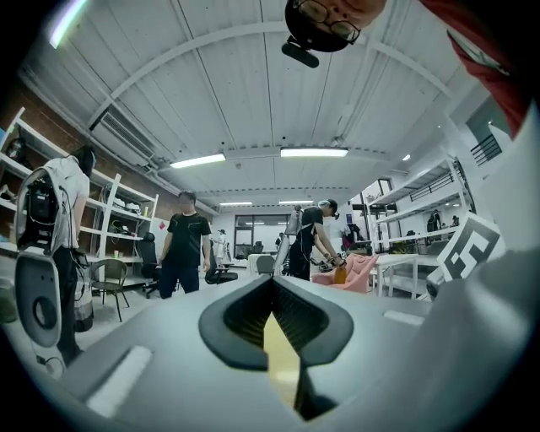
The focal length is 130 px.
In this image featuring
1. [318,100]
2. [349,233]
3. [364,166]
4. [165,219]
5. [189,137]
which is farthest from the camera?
[349,233]

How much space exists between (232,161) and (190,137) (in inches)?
41.78

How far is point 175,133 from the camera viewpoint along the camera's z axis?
1.789 metres

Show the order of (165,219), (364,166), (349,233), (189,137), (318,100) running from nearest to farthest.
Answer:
(318,100) < (189,137) < (364,166) < (165,219) < (349,233)

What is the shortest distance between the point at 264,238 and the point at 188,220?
13.840 feet

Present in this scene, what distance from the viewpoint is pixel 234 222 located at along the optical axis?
5530 mm

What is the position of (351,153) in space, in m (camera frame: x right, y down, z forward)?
(1.712, -1.254, 2.201)

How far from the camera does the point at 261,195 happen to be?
4390 millimetres

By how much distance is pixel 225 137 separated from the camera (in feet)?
6.735

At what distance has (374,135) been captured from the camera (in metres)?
1.754

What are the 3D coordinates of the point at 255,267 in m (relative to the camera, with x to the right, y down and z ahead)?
(-0.318, 1.326, 2.968)

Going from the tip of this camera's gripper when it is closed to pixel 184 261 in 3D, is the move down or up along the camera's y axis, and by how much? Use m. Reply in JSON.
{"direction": "down", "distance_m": 0.471}

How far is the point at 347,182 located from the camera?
3.704 m

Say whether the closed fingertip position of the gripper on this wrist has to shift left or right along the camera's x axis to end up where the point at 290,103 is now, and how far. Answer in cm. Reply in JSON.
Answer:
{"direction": "right", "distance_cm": 30.9}

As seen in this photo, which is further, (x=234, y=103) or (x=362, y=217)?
(x=362, y=217)

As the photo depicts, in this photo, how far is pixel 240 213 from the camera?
558.3cm

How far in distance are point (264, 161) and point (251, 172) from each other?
589 mm

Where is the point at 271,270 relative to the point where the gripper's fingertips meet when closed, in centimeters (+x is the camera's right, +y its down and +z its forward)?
(6.3, 127.2, 271.9)

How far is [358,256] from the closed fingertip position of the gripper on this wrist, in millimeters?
1899

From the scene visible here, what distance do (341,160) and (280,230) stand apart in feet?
11.819

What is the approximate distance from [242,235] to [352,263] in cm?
452.5

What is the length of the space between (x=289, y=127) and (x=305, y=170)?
148.9 centimetres

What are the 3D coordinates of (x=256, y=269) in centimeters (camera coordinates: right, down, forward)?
(-27.3, 134.8, 291.9)

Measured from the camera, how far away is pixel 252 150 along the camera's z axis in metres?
2.349

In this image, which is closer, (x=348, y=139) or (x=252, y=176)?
(x=348, y=139)

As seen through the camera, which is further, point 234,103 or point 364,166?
point 364,166

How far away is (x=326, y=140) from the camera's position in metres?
2.095
